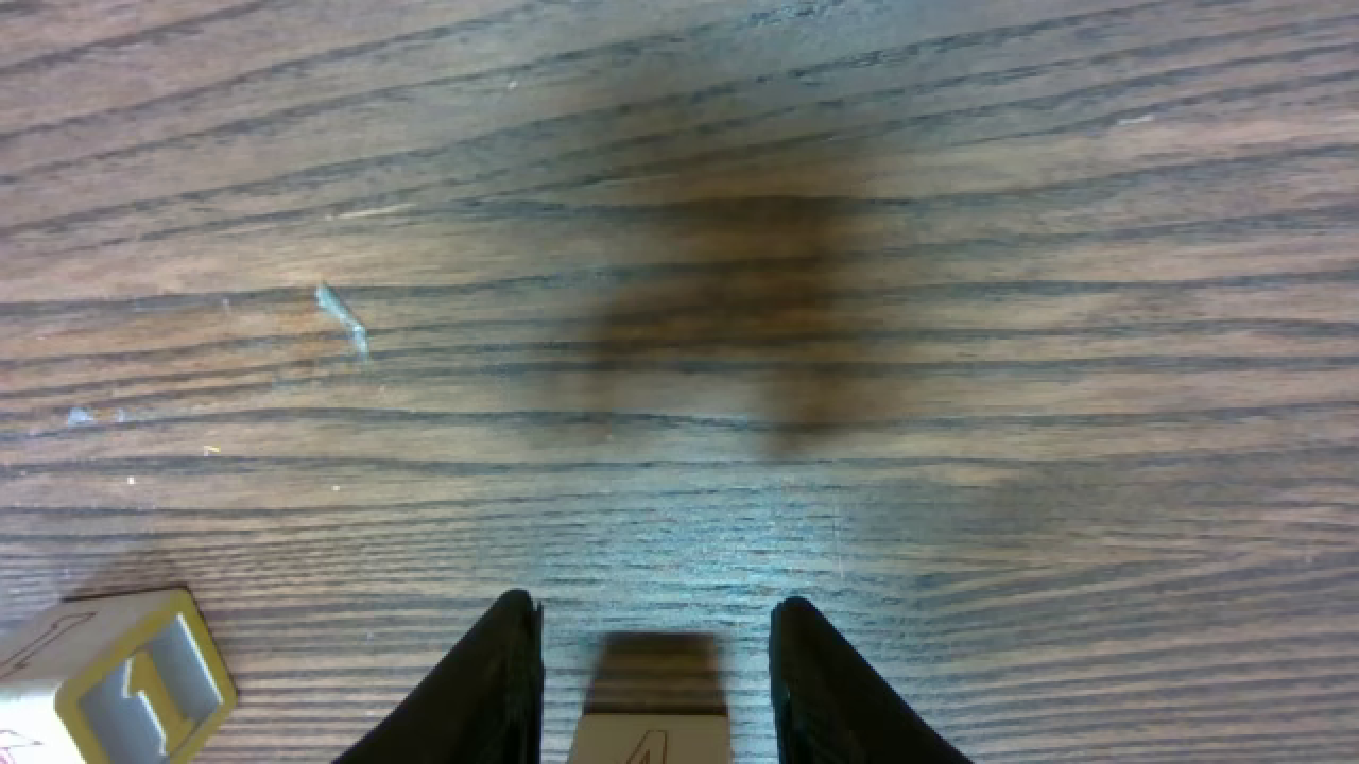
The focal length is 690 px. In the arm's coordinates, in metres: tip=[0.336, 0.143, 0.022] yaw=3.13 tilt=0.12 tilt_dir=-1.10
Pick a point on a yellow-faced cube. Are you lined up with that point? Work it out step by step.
Yellow-faced cube: at (115, 682)
Spot straight below the gripper: (682, 521)
Offset right in the image ≈ -0.098 m
Offset up in the image ≈ -0.025 m
Image right, in the arm's axes = (cos(yaw), sin(yaw)) = (cos(3.13), sin(3.13)) = (-1.000, 0.012)
Image up, in the arm's axes = (-sin(yaw), cos(yaw)) = (-0.012, -1.000)
Move = offset right · image right + offset up · image up = -0.098 · (-1.000, 0.012) + (-0.025) · (-0.012, -1.000) = (0.098, 0.024) m
Goal = tip + move = (0.336, 0.143) + (0.098, 0.024) = (0.434, 0.167) m
Length of the move = √(0.098² + 0.024²) = 0.101 m
Lined up (within 0.02 m)? 0.101 ≥ 0.02, so no
